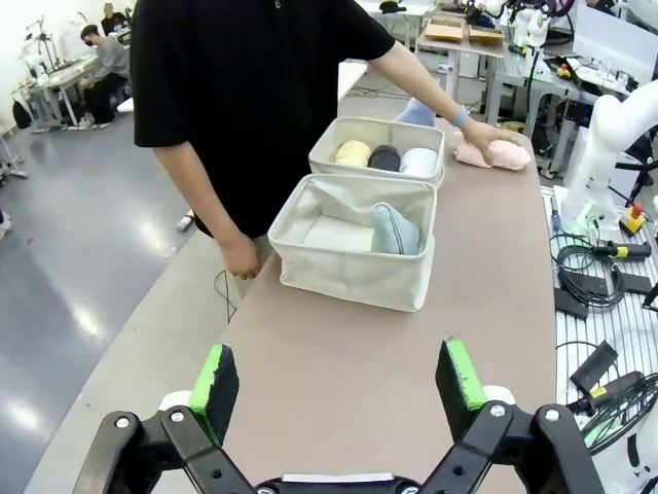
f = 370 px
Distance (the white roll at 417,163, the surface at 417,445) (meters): 0.61
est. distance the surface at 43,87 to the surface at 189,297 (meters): 3.76
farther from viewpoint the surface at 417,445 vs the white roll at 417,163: white roll at 417,163
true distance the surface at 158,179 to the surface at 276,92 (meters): 2.34
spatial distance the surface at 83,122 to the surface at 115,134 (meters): 0.82
